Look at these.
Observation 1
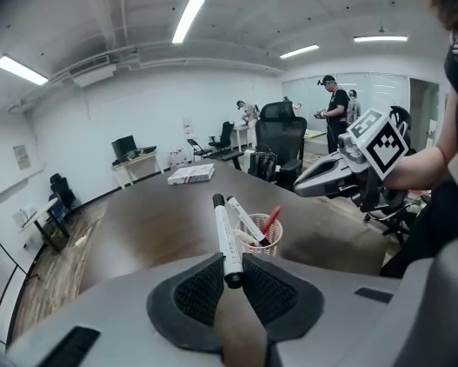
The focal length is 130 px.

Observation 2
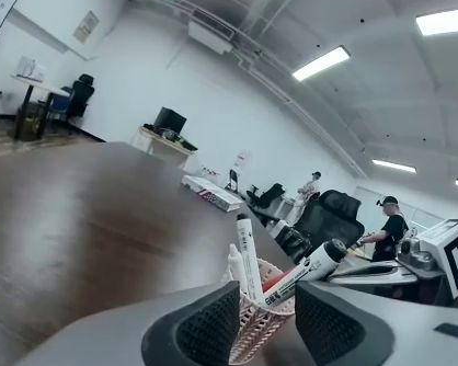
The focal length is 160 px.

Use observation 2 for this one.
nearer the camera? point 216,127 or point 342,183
point 216,127

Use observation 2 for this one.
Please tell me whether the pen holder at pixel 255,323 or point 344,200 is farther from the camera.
point 344,200

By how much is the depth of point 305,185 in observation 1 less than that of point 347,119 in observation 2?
360.7 centimeters

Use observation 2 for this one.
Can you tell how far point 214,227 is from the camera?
47.5 centimeters

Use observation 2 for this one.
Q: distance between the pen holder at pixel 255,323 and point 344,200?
124.1 centimeters

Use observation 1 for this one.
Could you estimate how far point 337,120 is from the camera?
149.6 centimeters

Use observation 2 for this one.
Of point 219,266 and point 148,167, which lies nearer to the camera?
point 219,266

